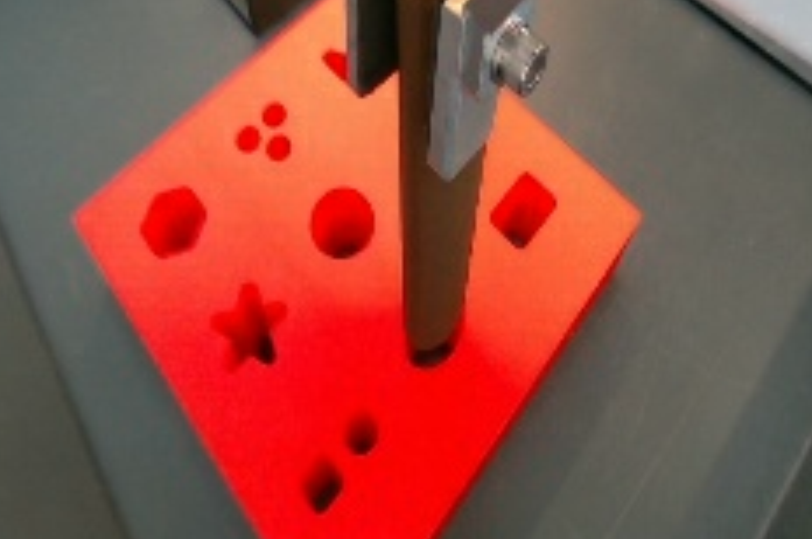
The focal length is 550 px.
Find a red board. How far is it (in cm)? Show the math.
Location: (253, 250)
Edge pixels: (178, 126), (495, 443)
Apparent size = sqrt((495 - 178)^2 + (443 - 126)^2) = 448 px
Physical size: about 22.8 cm
Depth = focal length * physical size / apparent size = 550 * 22.8 / 448 = 28.0 cm
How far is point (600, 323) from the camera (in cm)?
33.1
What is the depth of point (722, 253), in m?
0.349
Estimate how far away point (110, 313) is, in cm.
34.1
